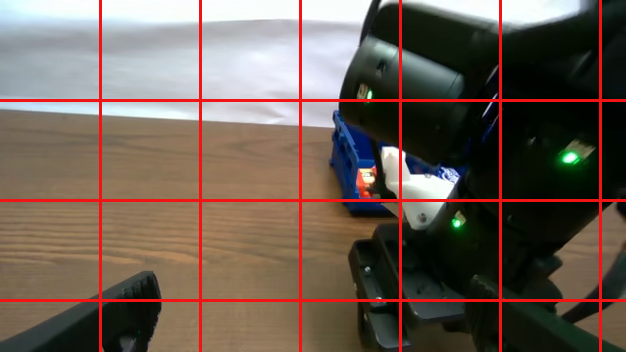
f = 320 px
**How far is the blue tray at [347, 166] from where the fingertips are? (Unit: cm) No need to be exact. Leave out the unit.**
31

